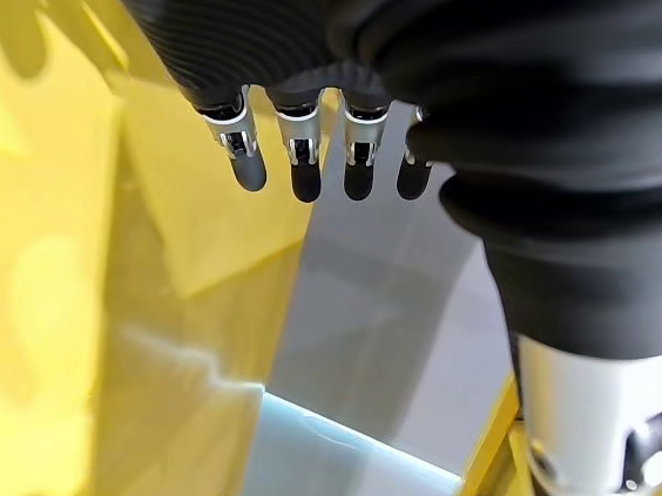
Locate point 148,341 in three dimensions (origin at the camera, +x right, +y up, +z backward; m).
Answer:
(-0.131, -0.068, -0.260)

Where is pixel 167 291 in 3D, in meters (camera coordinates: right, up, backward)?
(-0.117, -0.031, -0.261)

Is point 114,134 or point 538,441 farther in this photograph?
point 114,134

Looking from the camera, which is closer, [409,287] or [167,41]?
[167,41]

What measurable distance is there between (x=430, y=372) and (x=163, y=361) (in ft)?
1.862

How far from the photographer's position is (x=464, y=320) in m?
0.688

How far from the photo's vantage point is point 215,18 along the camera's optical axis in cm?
7.2

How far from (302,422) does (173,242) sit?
2.164 feet

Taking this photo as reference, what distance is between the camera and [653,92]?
0.044 meters

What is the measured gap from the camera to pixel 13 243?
0.523 feet

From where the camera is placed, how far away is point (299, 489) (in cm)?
81.2

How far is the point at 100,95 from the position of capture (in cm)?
17.4

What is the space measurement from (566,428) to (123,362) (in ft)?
0.856

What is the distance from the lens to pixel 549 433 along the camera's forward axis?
66mm

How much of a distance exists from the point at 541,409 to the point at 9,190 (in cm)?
19.8

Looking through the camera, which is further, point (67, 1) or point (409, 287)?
point (409, 287)

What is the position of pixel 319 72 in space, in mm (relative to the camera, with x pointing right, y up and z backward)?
(-3, 40, -86)

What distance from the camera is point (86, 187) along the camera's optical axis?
7.17 inches

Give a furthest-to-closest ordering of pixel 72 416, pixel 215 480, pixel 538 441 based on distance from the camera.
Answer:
pixel 215 480 → pixel 72 416 → pixel 538 441

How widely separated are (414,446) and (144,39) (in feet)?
2.680

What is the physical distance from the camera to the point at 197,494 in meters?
0.425

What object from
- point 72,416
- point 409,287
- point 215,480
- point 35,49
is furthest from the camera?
point 409,287
